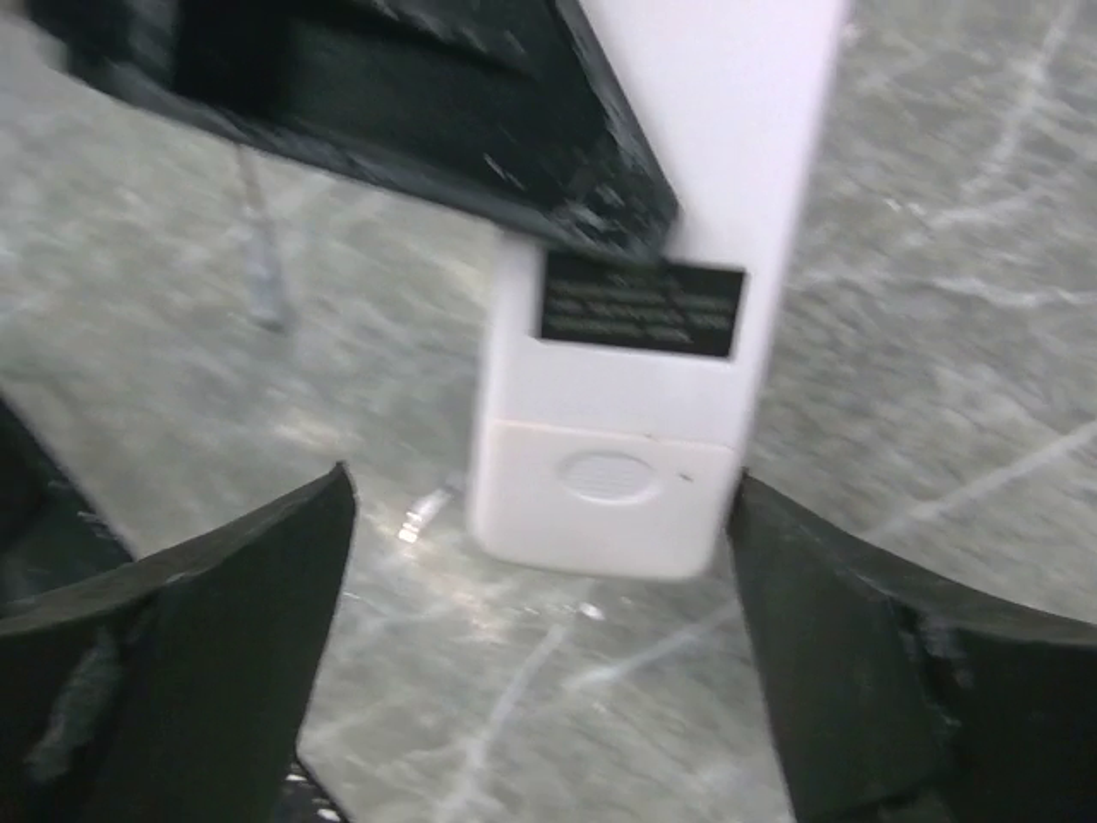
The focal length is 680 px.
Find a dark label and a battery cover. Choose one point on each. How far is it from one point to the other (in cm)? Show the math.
Dark label: at (643, 306), depth ≈ 12.0 cm
Battery cover: at (604, 498), depth ≈ 13.3 cm
Offset in the image plane ≈ 3.6 cm
Depth offset = 13.3 − 12.0 = 1.3 cm
Straight-line distance = √(offset in the image plane² + depth offset²) = √(3.6² + 1.3²) = 3.8 cm
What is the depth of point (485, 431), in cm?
13.1
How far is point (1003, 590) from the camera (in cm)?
26.3
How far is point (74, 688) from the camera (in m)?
0.066
